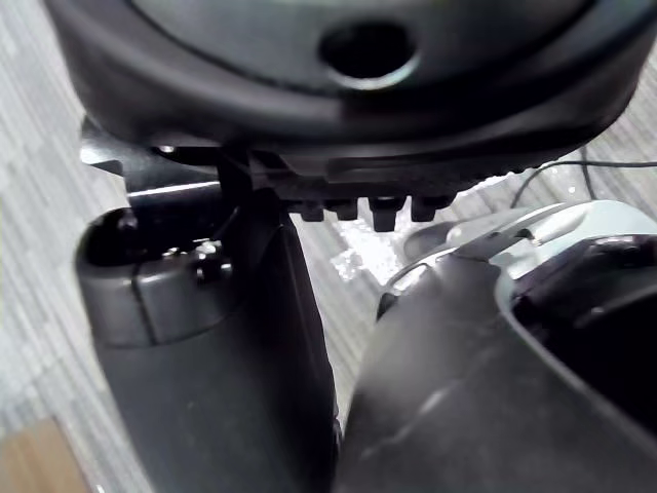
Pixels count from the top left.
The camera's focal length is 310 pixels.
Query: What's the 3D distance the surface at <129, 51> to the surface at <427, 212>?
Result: around 0.094 meters
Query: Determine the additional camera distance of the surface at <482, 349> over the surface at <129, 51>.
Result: around 0.042 meters
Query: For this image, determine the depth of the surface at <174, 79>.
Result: around 0.044 meters
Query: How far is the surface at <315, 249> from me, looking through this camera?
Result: around 0.677 meters
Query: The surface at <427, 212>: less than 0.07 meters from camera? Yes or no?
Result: no
